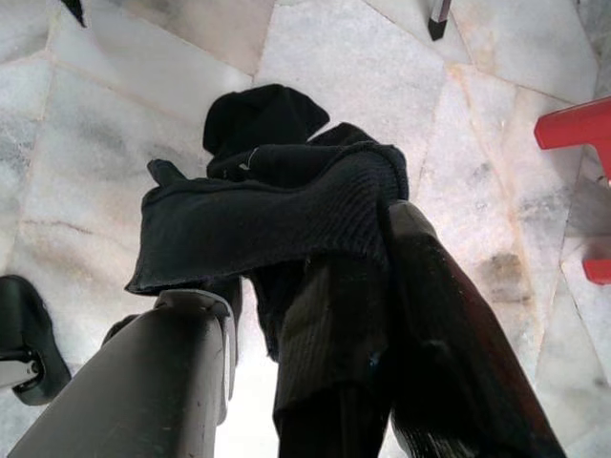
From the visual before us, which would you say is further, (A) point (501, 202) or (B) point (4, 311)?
(A) point (501, 202)

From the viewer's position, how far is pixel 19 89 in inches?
21.27

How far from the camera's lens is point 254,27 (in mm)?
599

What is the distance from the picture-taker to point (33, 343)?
54.1 cm

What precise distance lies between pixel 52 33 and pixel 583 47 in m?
0.903

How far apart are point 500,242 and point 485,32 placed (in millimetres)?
376

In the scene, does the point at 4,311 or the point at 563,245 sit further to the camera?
the point at 563,245

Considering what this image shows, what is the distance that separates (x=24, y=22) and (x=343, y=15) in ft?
1.526

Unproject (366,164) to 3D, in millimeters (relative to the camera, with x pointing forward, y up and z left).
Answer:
(89, 14, -14)

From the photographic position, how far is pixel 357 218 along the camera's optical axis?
0.230ft

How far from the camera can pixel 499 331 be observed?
2.42 inches

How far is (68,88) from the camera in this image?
552 mm

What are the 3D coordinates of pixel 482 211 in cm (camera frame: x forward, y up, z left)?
(70.0, 2.4, -32.1)

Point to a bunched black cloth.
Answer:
(272, 205)

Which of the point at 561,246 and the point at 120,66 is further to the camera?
the point at 561,246

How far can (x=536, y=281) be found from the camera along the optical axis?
0.732 meters

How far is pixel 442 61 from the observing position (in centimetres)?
66.2

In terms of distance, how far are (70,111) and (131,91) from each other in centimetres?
9.0
